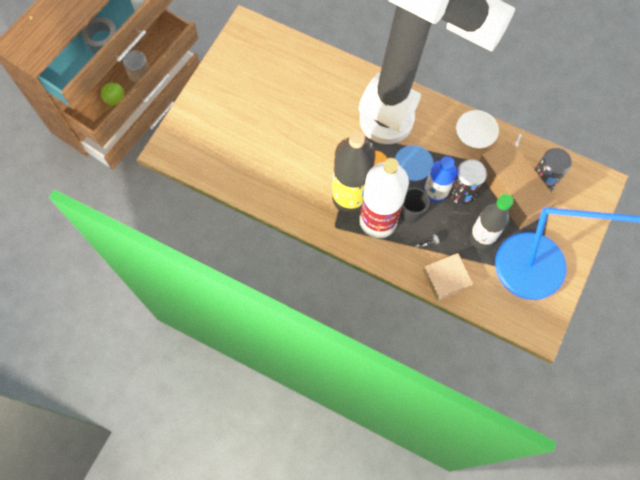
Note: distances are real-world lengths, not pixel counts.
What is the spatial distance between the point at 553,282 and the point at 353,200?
19.68 inches

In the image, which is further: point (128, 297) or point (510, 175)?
point (128, 297)

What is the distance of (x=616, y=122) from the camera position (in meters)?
2.838

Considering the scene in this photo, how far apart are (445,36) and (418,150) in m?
1.334

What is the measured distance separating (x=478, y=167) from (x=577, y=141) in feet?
4.351

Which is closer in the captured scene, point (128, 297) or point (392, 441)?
point (392, 441)

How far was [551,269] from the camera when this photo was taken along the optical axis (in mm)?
1692

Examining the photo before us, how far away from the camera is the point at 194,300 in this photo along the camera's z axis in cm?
179.4

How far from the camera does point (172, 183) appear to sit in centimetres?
273.8

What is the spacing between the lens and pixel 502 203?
1.516 m

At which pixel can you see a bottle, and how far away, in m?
(491,223), 1.587 m

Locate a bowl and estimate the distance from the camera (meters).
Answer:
[477, 129], 1.830 meters

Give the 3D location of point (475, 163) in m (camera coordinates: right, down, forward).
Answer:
(0.356, -0.175, 1.666)

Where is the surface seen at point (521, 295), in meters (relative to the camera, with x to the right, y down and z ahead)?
(0.463, 0.128, 1.673)

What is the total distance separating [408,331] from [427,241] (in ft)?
2.951

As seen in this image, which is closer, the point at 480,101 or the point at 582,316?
the point at 582,316

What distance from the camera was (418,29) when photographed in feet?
4.857

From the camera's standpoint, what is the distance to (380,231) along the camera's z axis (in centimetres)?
169.1

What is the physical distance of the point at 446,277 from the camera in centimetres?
166.9
